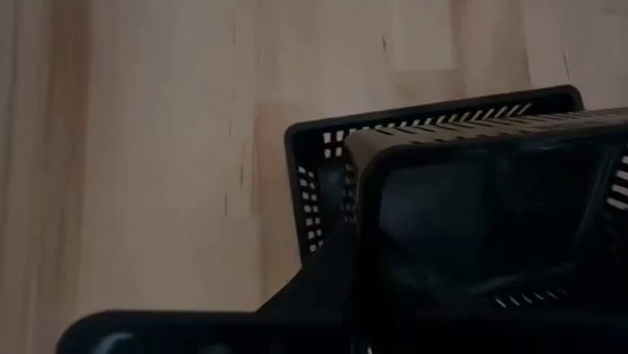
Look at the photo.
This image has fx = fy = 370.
In this photo, does the held basket located at <494, 188> lie less than 9 centimetres from the point the shot was taken from? Answer: no
Depth reading at the surface at <28, 70>? Say it as you would aloud. Answer: twenty-five centimetres
What's the distance to the surface at <363, 91> from the camera position? Say it as you would aloud. Answer: twenty-five centimetres
How far is the held basket located at <494, 188> located from the surface at <26, 142>? Say it as you would aloud. Answer: twenty-eight centimetres
Give me the range from the camera to the surface at <134, 289>. Say it as you would aloud. Answer: twenty-three centimetres
How far is the surface at <237, 2> from where the picture was taken? Say it as you would aloud. Answer: twenty-six centimetres
How far into the scene is the surface at <26, 142>, counting from the camera? Say it as you would aloud. Answer: twenty-five centimetres
how about the surface at <92, 228>, is it farther than 12 centimetres from the camera Answer: yes
